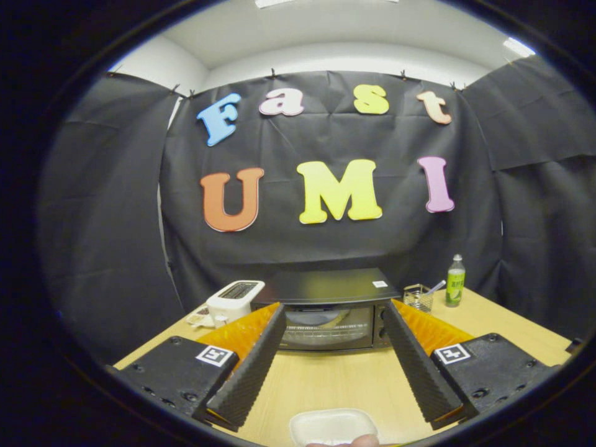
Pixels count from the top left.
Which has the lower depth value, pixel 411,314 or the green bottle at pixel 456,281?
pixel 411,314
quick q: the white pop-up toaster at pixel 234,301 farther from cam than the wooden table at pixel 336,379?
yes
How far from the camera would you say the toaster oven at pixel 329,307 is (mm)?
approx. 363 millimetres
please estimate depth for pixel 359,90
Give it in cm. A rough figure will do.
approx. 82 centimetres
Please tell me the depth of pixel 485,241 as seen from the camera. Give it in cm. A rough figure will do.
approx. 68 centimetres
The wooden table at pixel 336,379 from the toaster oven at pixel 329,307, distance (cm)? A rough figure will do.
approx. 19 centimetres
